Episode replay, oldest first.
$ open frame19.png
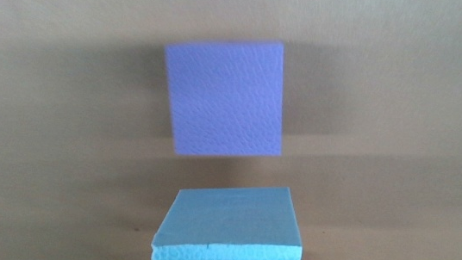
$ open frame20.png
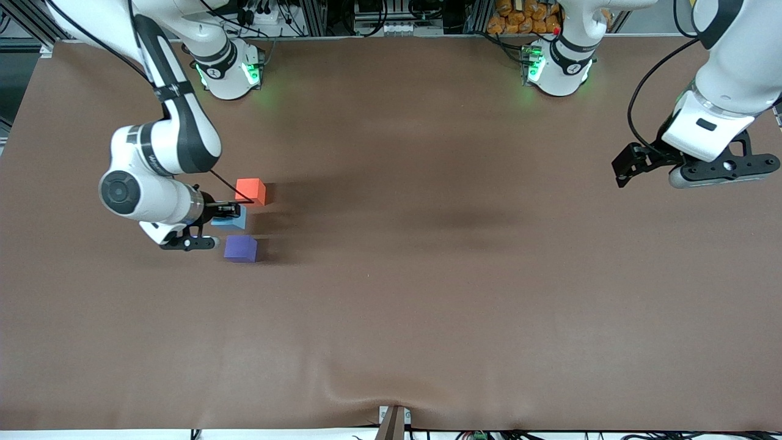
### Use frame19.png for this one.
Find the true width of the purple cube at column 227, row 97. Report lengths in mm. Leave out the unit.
63

